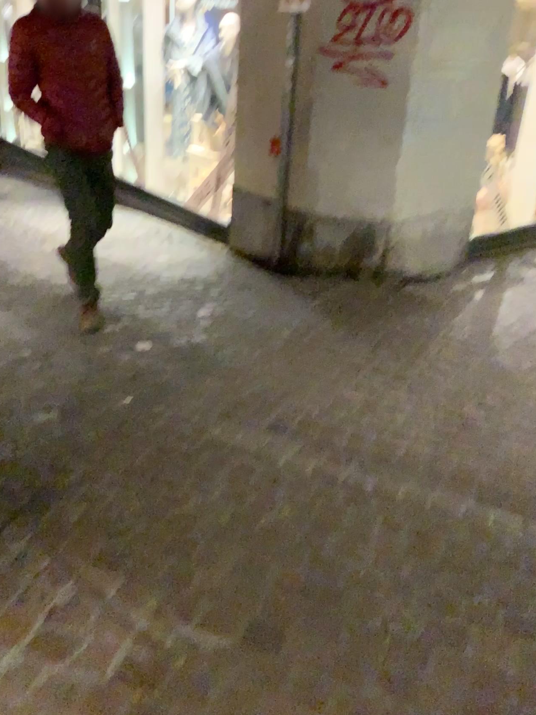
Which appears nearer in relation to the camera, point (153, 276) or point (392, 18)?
point (392, 18)

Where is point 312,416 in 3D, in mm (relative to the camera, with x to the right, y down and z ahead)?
(187, 248, 2777)

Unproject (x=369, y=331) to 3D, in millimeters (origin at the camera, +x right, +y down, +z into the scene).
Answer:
(576, -150, 3763)

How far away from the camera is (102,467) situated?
7.50 ft

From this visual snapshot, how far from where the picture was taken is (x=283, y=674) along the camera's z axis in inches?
61.3

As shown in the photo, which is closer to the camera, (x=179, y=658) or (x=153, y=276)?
(x=179, y=658)

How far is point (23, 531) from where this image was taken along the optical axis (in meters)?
1.93

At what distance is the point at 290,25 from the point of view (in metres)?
4.34

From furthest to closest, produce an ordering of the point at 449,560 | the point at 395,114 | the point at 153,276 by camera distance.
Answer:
the point at 153,276 > the point at 395,114 > the point at 449,560

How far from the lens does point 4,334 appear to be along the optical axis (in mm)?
3450

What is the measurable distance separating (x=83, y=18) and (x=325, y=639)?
10.3 feet

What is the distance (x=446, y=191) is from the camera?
4721mm

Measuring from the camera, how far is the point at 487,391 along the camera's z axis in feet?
10.4

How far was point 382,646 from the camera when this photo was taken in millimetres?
1666

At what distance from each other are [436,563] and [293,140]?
3357 mm

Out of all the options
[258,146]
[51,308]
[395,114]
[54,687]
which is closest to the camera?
[54,687]

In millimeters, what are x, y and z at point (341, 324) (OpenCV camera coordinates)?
(420, -189, 3817)

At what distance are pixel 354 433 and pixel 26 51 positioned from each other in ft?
8.07

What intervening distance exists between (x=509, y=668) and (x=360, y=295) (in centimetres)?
292

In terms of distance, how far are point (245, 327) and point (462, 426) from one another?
4.42 feet

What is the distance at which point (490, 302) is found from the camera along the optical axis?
4.46 metres

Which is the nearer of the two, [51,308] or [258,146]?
[51,308]

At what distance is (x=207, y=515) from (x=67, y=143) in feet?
7.47
